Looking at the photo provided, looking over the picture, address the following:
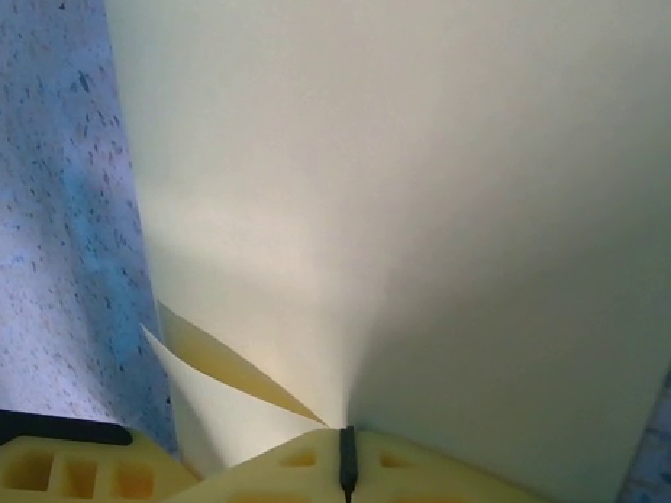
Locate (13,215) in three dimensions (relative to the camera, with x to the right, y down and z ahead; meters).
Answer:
(-0.111, -0.013, 0.196)

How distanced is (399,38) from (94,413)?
183 mm

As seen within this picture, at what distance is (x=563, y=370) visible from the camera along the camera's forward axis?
0.207 feet

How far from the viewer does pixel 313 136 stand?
3.12 inches

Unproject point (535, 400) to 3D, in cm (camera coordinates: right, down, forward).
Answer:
(2.4, 1.8, 6.7)

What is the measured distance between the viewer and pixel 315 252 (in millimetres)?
87

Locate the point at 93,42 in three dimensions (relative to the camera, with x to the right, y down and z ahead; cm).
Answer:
(-5.0, -4.3, 11.7)

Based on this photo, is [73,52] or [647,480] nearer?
[647,480]

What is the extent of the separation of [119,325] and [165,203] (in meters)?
0.057

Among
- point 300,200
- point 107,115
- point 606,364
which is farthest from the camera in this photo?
point 107,115

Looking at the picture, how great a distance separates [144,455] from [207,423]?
23 mm

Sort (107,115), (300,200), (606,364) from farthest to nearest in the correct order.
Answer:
(107,115)
(300,200)
(606,364)

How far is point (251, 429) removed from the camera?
11.7cm

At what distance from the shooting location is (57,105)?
0.141 metres

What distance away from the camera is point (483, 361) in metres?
0.071

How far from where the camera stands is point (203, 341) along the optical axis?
0.400ft

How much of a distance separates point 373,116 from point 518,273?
0.026 meters

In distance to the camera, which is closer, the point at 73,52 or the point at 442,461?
the point at 442,461

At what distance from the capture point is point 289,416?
105 millimetres

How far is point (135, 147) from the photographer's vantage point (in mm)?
118

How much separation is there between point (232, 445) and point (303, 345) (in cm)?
4.4

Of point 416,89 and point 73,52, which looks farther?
point 73,52
